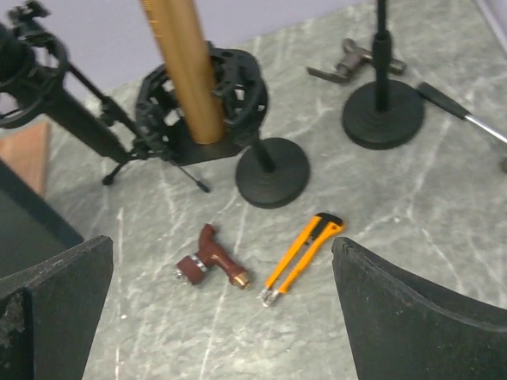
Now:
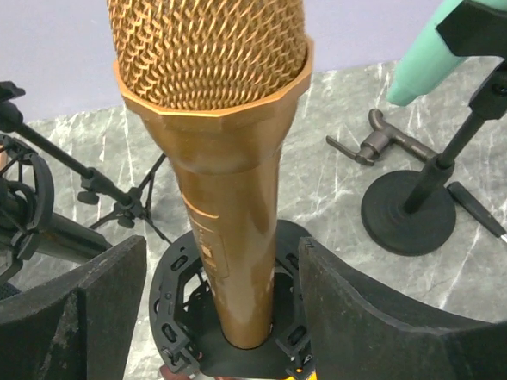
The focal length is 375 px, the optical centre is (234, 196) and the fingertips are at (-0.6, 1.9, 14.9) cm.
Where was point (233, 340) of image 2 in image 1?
[200, 142]
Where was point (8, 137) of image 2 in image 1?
[37, 32]
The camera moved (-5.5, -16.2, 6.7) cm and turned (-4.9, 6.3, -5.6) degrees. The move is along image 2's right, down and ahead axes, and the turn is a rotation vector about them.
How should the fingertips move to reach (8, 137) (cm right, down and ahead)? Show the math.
Match in image 1: (37, 32)
Lens distortion: small
Corrected for the turn = (37, 32) rotated by (4.9, -6.3, 5.6) degrees = (-9, -44)
Disparity in y = -44 - 137 = -181 px
Pixels from centre = -44 - 196 = -240 px
Depth = (focal length × move down - pixels from centre × move ahead) / disparity = (375 × (-16.2) - (-240) × 6.7) / (-181) = (-6075 - (-1608)) / (-181) = -4467 / (-181) = 24.7 cm
Right of the camera ≈ -15.1 cm
Down from the camera ≈ -3.9 cm
Offset = (right, down, depth) - fingertips = (-15.1, -3.9, 24.7) - (-0.6, 1.9, 14.9) = (-14.5, -5.8, 9.8) cm
Is that point where the fingertips would close? no
